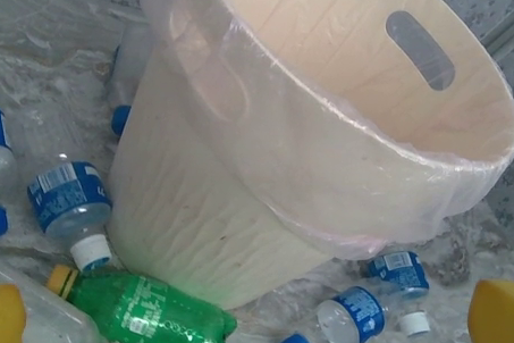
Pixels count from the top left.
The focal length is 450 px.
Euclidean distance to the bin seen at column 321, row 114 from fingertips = 0.13 m
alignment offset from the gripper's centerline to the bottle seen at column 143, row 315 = 0.08 m to the left, then 0.20 m down
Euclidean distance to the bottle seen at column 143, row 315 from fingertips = 0.29 m
